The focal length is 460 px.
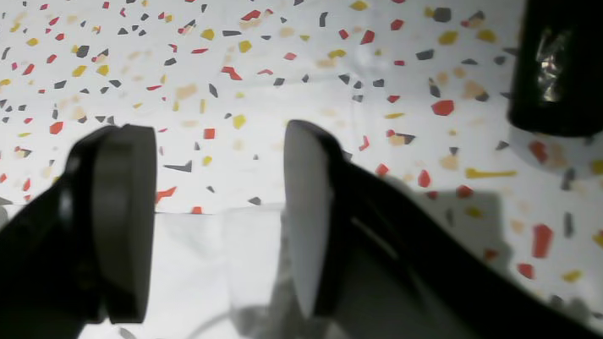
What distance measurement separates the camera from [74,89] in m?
0.386

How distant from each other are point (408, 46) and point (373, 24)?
34 millimetres

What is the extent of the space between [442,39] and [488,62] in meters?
0.036

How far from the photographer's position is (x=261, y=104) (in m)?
0.365

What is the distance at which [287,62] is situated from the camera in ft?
1.239

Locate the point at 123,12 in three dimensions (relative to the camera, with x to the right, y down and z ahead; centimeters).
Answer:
(-16.9, -15.0, 41.7)

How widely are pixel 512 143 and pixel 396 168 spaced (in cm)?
7.4

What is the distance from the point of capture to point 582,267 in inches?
11.84

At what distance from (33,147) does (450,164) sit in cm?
32.8

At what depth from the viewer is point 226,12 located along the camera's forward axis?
1.325 ft

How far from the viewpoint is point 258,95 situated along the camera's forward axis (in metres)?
0.369

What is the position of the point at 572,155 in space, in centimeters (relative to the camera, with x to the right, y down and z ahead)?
(16.5, -0.9, 32.5)

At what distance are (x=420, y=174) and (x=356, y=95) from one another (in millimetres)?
76

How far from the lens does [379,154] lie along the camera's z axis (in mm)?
340

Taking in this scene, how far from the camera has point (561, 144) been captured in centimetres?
32.9

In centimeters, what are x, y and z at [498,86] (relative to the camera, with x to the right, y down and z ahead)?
(13.2, -5.7, 35.0)

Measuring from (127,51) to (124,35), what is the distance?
0.73 inches

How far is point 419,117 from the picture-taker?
348mm
